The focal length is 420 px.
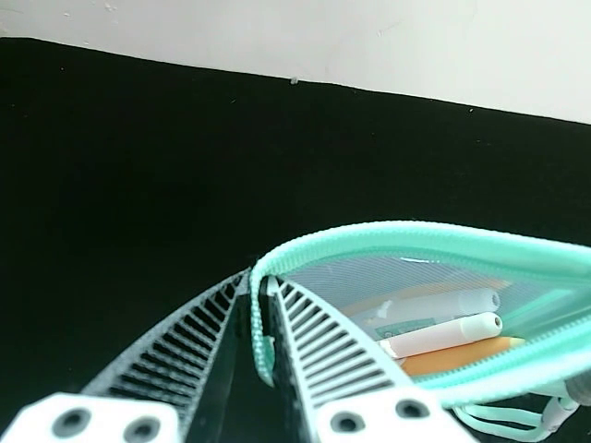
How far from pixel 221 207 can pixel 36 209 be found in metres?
0.14

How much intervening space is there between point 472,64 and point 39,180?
1.235ft

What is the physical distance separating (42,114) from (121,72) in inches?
2.97

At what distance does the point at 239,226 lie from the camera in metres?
0.33

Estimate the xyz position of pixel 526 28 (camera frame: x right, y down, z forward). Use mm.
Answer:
(205, -171, 370)

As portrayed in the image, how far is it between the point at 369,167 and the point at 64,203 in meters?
0.25

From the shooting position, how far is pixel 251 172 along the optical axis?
33.9 cm

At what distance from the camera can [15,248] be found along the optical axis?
322 mm

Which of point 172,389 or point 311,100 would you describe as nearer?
point 172,389

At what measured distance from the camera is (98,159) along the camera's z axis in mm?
343

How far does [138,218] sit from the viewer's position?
0.33 metres

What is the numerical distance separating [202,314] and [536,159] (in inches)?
12.84

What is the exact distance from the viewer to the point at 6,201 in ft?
1.09

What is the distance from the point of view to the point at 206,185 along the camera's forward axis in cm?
33.6

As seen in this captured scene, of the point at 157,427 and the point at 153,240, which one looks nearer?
the point at 157,427

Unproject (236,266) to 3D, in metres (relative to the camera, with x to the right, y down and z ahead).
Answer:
(-0.045, 0.034, 0.318)

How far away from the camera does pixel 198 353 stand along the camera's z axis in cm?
10.0

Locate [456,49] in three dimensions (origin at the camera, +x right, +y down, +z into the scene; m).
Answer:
(0.142, -0.151, 0.368)

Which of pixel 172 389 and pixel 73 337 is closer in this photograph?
pixel 172 389

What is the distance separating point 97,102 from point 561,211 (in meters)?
0.39

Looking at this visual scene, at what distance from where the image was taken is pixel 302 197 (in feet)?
1.09
